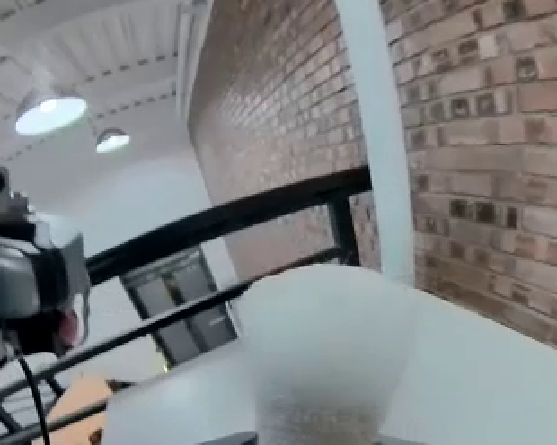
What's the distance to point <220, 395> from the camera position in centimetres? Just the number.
32.6
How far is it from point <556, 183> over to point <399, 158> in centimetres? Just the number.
33.4
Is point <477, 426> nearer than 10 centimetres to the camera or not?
no
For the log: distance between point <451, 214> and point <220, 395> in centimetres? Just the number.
68.1
